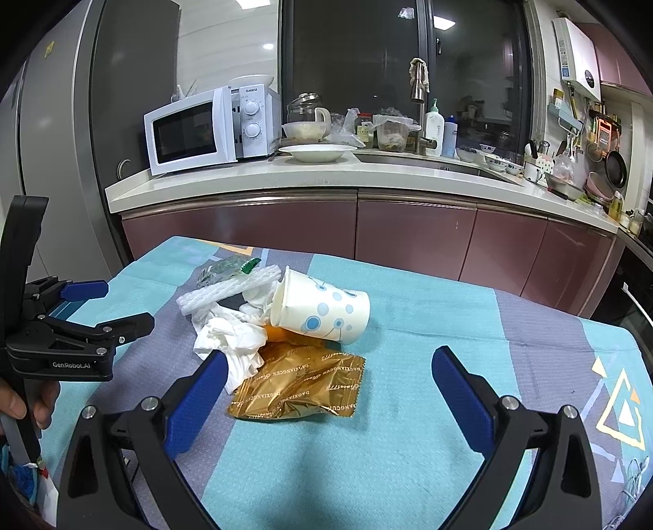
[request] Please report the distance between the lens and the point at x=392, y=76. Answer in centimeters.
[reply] 87.4 cm.
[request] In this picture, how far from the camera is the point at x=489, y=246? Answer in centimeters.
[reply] 65.0 cm.
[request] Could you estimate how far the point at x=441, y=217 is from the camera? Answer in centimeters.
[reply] 59.7 cm.
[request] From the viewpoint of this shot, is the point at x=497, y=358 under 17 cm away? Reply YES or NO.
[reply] NO.
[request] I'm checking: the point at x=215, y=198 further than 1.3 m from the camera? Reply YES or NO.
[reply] NO.
